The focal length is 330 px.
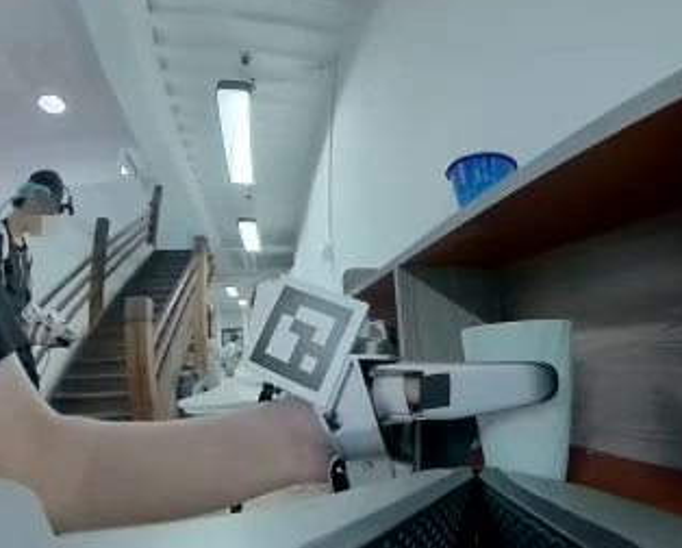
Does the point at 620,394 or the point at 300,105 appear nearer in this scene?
the point at 620,394

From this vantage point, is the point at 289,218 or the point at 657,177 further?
the point at 289,218

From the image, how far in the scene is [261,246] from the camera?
457.0cm

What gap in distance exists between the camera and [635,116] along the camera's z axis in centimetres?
9.0

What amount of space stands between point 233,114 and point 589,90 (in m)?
2.107

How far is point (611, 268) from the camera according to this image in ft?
0.680

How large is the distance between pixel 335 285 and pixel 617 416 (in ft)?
4.642

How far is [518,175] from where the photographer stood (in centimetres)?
16.6

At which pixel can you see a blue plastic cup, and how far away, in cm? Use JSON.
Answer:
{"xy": [478, 177], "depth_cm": 27.6}

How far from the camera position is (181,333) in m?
3.651

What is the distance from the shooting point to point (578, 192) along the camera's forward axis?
0.157 metres

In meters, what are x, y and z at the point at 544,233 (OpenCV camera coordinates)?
(0.164, -0.038, 0.237)

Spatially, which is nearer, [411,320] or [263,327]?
[263,327]

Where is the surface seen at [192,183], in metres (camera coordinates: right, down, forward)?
(-1.488, -0.874, 3.407)

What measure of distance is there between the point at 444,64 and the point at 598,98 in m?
0.405

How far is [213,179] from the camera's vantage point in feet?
11.520

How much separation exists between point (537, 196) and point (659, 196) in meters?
0.085

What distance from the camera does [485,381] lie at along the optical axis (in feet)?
0.534
